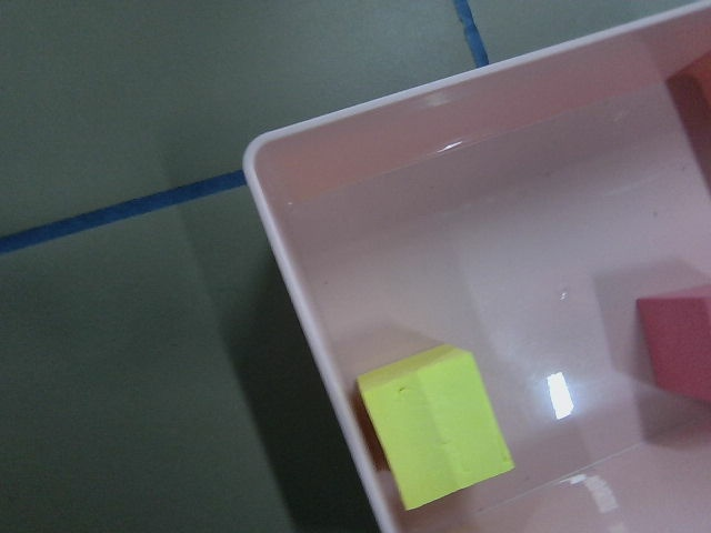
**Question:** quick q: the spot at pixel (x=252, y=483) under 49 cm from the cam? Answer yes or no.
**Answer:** yes

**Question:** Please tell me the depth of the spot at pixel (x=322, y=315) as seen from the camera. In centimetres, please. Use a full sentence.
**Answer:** In camera coordinates, the spot at pixel (x=322, y=315) has a depth of 32.3 cm.

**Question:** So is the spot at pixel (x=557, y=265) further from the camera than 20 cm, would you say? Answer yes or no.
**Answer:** yes

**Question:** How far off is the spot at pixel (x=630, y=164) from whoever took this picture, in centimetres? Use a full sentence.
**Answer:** The spot at pixel (x=630, y=164) is at a depth of 35.1 cm.

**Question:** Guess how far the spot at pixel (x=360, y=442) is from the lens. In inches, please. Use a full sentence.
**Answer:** The spot at pixel (x=360, y=442) sits 8.8 in from the camera.

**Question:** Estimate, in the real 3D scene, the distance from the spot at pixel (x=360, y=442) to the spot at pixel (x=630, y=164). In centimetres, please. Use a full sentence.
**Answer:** As the crow flies, the spot at pixel (x=360, y=442) to the spot at pixel (x=630, y=164) is 26.8 cm.

